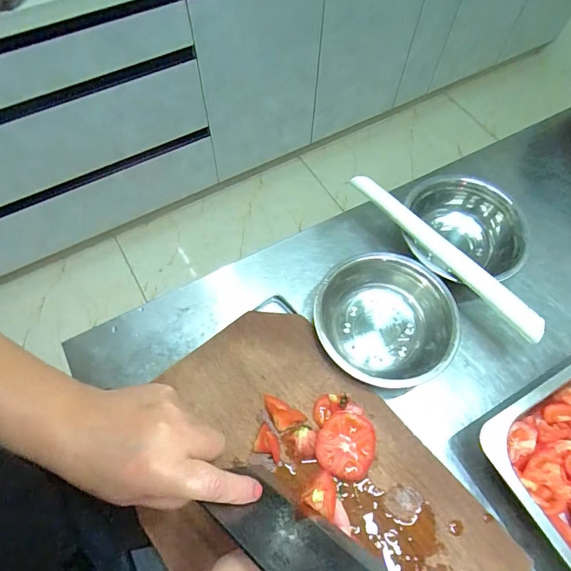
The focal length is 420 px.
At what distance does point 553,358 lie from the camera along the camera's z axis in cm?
53.6

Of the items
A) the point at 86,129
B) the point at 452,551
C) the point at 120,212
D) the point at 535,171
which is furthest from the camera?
the point at 120,212

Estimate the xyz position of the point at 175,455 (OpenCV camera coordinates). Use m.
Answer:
(-0.073, 0.114, 0.279)

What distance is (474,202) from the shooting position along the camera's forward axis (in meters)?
0.567

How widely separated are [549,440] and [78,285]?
145.1 cm

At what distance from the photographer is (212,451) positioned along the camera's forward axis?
30.1cm

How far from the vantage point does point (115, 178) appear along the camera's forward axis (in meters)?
1.270

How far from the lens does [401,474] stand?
44.6 cm

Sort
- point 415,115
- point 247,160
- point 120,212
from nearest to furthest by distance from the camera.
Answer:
point 120,212
point 247,160
point 415,115

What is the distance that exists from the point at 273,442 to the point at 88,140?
106.4 centimetres

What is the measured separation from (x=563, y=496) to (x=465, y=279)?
258 mm

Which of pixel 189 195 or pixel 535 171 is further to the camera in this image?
pixel 189 195

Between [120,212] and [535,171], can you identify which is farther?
[120,212]

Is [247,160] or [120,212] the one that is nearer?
[120,212]

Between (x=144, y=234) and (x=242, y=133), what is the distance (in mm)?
524

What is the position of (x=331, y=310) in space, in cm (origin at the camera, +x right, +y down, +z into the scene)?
(6.2, 3.3, 55.4)

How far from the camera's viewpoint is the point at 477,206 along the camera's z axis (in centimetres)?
56.8

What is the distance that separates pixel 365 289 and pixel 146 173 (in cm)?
98.4

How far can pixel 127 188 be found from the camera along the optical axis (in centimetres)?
134.2

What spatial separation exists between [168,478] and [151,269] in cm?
133.0

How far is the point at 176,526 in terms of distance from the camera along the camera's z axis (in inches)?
16.50

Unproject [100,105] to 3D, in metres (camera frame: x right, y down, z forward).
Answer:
(-0.464, -0.452, 1.047)

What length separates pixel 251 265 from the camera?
59.7 cm
